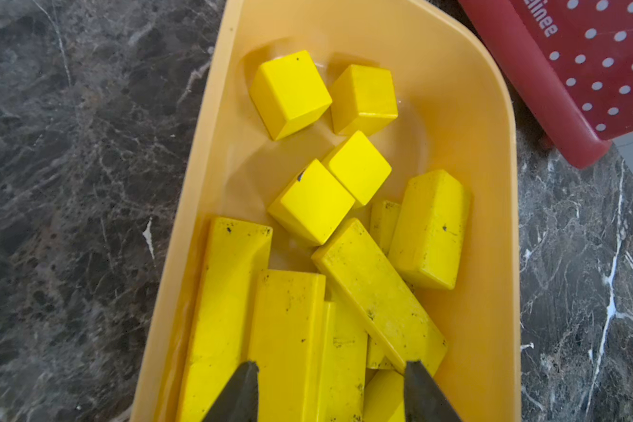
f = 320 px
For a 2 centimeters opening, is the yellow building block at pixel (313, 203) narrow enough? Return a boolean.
false
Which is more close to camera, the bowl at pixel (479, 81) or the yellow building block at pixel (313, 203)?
the yellow building block
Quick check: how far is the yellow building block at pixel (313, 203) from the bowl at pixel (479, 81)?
12.4 centimeters
